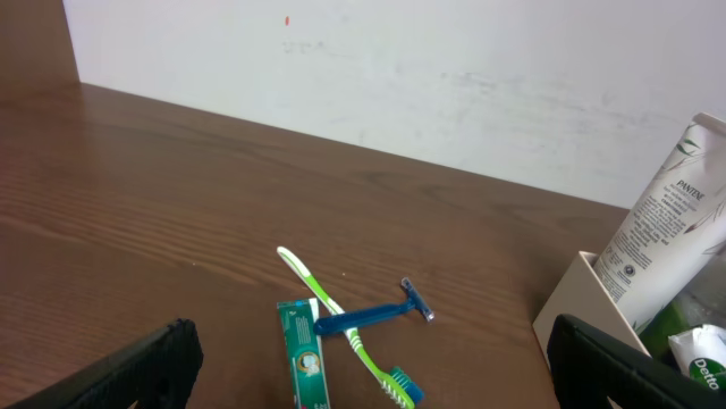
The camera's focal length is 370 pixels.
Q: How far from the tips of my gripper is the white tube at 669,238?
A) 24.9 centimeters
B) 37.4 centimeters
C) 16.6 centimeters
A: A
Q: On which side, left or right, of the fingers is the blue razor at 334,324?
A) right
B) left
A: B
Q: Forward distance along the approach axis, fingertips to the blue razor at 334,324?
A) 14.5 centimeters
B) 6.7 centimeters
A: A
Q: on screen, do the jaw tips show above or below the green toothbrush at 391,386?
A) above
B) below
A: A
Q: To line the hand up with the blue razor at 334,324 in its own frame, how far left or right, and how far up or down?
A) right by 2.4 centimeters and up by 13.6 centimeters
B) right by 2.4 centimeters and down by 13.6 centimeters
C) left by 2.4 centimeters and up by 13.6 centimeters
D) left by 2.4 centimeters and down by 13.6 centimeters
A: D
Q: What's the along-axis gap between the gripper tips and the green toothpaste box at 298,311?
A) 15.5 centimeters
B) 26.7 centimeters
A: A
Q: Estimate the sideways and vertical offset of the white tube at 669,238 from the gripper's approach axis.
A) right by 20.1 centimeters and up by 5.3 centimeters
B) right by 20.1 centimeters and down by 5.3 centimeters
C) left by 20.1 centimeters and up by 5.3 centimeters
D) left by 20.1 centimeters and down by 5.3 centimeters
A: B
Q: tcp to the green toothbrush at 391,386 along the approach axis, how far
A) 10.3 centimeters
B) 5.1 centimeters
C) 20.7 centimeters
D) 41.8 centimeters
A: A
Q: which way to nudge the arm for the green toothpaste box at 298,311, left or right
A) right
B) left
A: B
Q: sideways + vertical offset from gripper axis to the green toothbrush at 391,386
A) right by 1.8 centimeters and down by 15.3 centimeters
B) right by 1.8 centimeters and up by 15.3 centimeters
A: A
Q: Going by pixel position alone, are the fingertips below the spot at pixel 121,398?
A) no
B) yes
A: A
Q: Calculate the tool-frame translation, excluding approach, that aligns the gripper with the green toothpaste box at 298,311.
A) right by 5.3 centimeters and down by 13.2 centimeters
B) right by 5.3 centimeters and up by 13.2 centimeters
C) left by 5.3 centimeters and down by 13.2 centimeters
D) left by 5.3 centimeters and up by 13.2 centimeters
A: C
